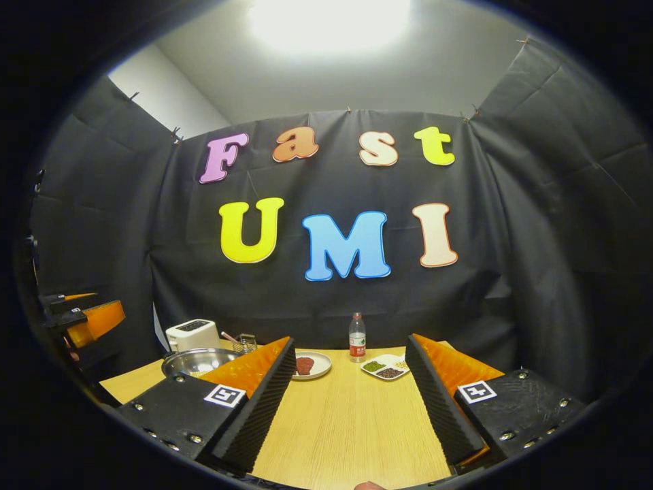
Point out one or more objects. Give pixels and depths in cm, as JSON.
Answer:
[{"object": "pot", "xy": [195, 361], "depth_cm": 48.3}]

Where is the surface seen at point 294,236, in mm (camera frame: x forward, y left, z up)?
(922, 138, 41)

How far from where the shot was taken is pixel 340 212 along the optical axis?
910 mm

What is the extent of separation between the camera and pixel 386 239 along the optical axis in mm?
862

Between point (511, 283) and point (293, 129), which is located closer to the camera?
point (511, 283)

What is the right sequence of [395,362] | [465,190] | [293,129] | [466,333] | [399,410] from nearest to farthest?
[399,410], [395,362], [466,333], [465,190], [293,129]

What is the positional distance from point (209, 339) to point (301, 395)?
429mm

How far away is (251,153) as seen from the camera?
3.300 feet

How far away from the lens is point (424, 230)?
83.5cm

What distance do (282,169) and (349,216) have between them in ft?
1.390

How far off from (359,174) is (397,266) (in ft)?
1.599

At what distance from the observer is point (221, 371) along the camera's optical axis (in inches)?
3.53

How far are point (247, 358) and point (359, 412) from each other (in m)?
0.510

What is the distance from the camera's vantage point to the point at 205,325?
0.696m

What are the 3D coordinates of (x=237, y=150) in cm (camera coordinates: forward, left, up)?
(99.8, 48.5, 56.8)

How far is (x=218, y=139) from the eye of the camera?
979 millimetres

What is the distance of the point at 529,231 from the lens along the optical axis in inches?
22.48

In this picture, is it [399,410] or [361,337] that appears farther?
[361,337]
